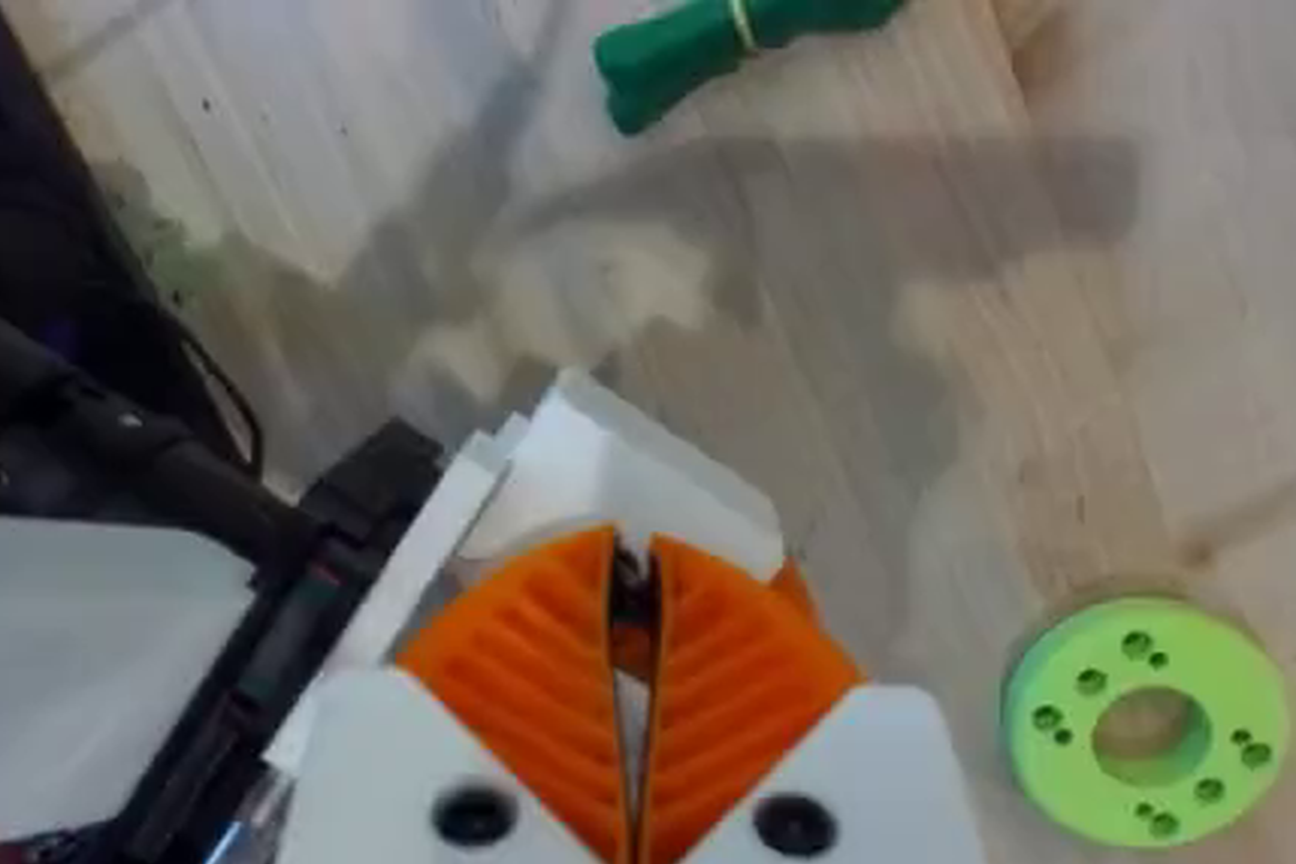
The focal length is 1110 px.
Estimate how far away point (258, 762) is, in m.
0.221
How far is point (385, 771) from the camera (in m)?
0.124
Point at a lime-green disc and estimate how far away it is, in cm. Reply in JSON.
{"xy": [1143, 648], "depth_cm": 37.0}
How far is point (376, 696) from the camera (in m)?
0.134
